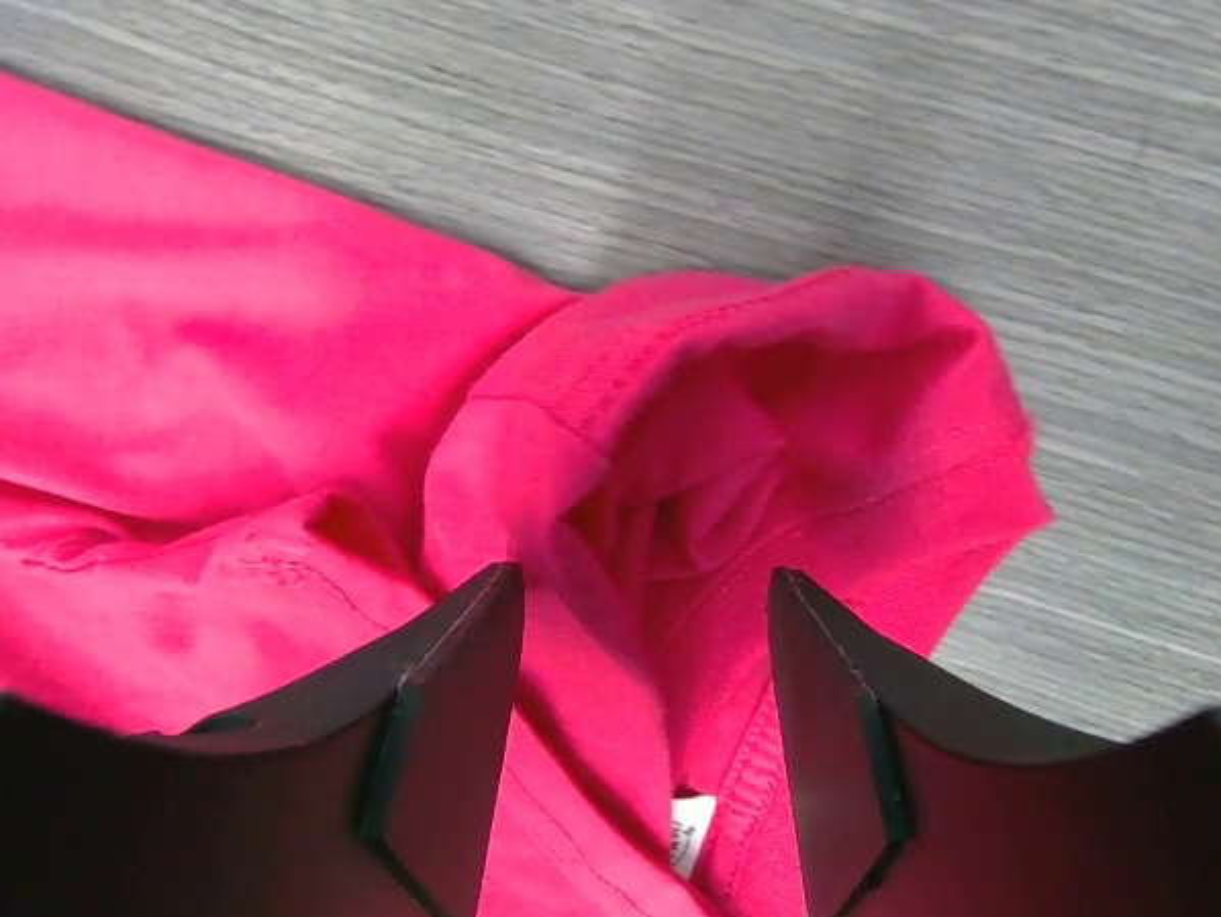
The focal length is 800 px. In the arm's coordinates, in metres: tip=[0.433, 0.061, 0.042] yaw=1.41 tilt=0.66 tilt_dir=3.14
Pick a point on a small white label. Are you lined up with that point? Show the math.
Small white label: at (691, 811)
Where the gripper would land if it went straight down: (644, 578)
Error right in the image ≈ 0.010 m
Error up in the image ≈ -0.061 m
Image right, in the arm's axes = (cos(yaw), sin(yaw)) = (cos(1.41), sin(1.41)) = (0.160, 0.987)
Image up, in the arm's axes = (-sin(yaw), cos(yaw)) = (-0.987, 0.160)
Move = error right × image right + error up × image up = 0.010 × (0.160, 0.987) + (-0.061) × (-0.987, 0.160) = (0.062, 0.000) m
Goal = tip + move = (0.433, 0.061) + (0.062, 0.000) = (0.495, 0.061) m
Distance to move = √(0.062² + 0.000²) = 0.062 m
Lined up (within 0.02 m)? 0.062 ≥ 0.02, so no
